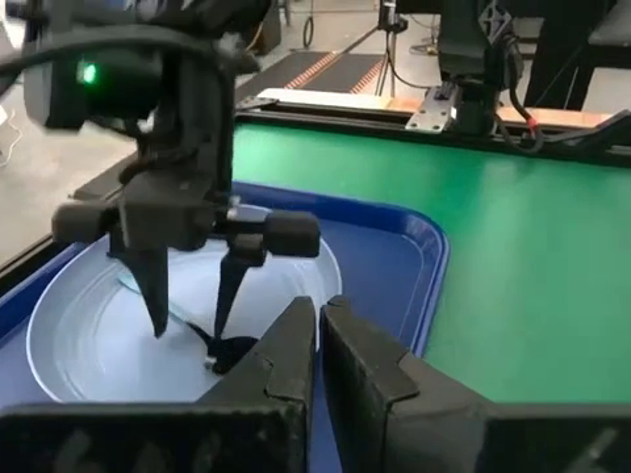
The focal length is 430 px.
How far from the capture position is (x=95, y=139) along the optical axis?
284.9 centimetres

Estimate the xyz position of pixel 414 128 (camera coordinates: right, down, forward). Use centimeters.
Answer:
(13.6, -15.1, 60.7)

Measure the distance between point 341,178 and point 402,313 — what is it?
0.234 m

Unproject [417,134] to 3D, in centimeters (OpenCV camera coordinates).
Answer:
(13.9, -14.1, 60.6)

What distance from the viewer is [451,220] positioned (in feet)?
1.516

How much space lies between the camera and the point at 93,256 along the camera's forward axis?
14.96 inches

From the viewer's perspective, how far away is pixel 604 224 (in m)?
0.445

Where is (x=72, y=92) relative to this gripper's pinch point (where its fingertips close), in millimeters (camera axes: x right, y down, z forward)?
(-130, -97, 107)

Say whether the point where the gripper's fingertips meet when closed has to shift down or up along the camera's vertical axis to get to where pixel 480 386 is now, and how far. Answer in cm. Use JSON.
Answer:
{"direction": "down", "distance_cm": 8.4}

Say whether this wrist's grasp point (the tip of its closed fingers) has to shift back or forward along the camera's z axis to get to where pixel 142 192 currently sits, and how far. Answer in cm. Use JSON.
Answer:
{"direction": "forward", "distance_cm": 11.9}

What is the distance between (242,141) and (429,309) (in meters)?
0.420

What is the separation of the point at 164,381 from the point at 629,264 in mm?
404

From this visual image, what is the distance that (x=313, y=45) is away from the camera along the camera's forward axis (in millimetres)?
4136

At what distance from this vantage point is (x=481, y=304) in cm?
36.6

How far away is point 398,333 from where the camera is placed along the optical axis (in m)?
0.340

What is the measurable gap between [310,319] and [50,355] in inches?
11.61

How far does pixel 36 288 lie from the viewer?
0.379 metres

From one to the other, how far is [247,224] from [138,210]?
7.9 cm

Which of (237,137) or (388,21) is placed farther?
(388,21)

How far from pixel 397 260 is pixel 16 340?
34.7 centimetres

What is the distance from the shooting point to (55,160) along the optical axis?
2.636 meters

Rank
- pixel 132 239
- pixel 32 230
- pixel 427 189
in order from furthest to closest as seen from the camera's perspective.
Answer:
pixel 32 230 → pixel 427 189 → pixel 132 239

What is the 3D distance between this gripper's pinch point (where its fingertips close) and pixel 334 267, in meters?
0.239

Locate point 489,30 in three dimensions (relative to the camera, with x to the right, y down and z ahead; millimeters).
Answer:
(194, -231, 496)

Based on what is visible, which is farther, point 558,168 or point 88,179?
point 88,179

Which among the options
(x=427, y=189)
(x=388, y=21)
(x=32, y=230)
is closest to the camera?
(x=427, y=189)
